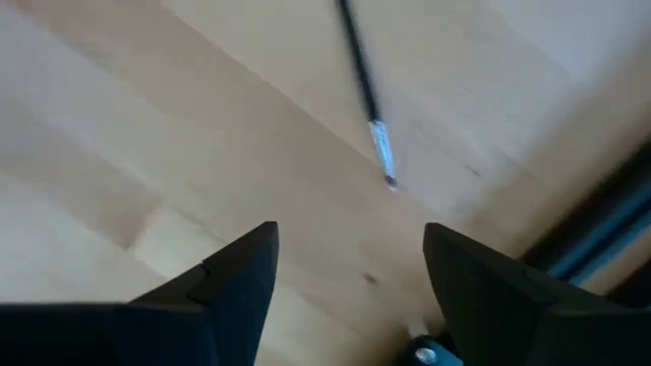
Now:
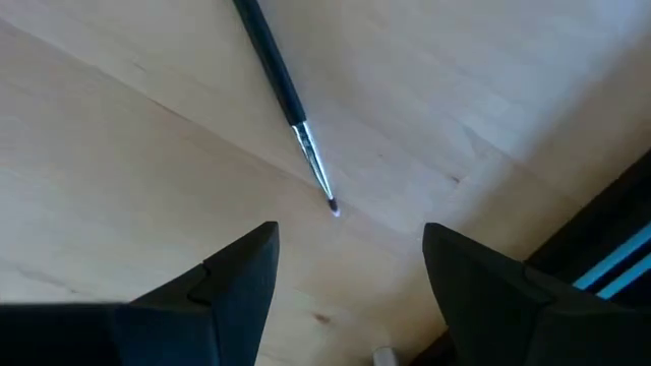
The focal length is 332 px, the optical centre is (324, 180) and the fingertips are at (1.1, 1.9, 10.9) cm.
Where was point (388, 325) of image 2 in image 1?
[420, 293]
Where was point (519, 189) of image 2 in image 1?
[522, 187]
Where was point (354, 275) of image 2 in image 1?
[399, 243]
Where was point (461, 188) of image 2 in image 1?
[480, 181]
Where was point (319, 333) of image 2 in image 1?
[366, 294]
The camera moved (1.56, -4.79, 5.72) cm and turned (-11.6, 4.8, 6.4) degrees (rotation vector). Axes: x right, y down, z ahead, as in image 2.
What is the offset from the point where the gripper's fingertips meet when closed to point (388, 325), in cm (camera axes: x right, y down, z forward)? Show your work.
Same point in image 1: (420, 293)
Lens distortion: small
Corrected for the turn = (420, 293) rotated by (11.6, -4.8, -6.4) degrees = (395, 211)
Disparity in y = 211 - 325 = -114 px
Pixels from centre = 211 - 180 = 31 px
Depth = (focal length × move down - pixels from centre × move ahead) / disparity = (332 × (-4.79) - 31 × 5.72) / (-114) = (-1590.28 - 177.32) / (-114) = -1767.6 / (-114) = 15.5 cm
Right of the camera = (x - centre x) × depth / focal length = (388 - 324) × 15.5 / 332 = 3.0 cm
Down from the camera = (y - centre y) × depth / focal length = (325 - 180) × 15.5 / 332 = 6.8 cm
Offset = (right, down, depth) - fingertips = (3.0, 6.8, 15.5) - (1.1, 1.9, 10.9) = (1.9, 4.9, 4.6) cm
Between the fingers? no
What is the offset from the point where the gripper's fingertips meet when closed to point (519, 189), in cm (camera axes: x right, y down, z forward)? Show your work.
Same point in image 1: (522, 187)
Lens distortion: small
Corrected for the turn = (522, 187) rotated by (11.6, -4.8, -6.4) degrees = (486, 100)
Disparity in y = 100 - 189 = -89 px
Pixels from centre = 100 - 180 = -80 px
Depth = (focal length × move down - pixels from centre × move ahead) / disparity = (332 × (-4.79) - (-80) × 5.72) / (-89) = (-1590.28 - (-457.6)) / (-89) = -1132.68 / (-89) = 12.7 cm
Right of the camera = (x - centre x) × depth / focal length = (519 - 324) × 12.7 / 332 = 7.5 cm
Down from the camera = (y - centre y) × depth / focal length = (189 - 180) × 12.7 / 332 = 0.3 cm
Offset = (right, down, depth) - fingertips = (7.5, 0.3, 12.7) - (1.1, 1.9, 10.9) = (6.4, -1.6, 1.8) cm
Between the fingers? no
